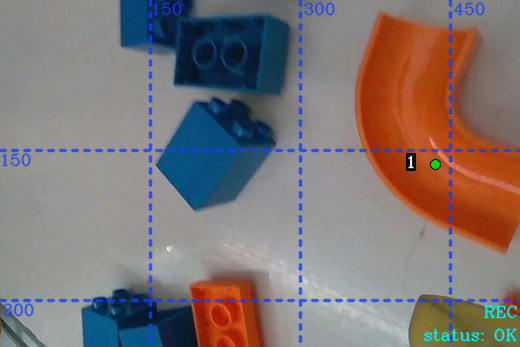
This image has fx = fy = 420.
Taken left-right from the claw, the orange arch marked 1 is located 3.2 inches to the right.
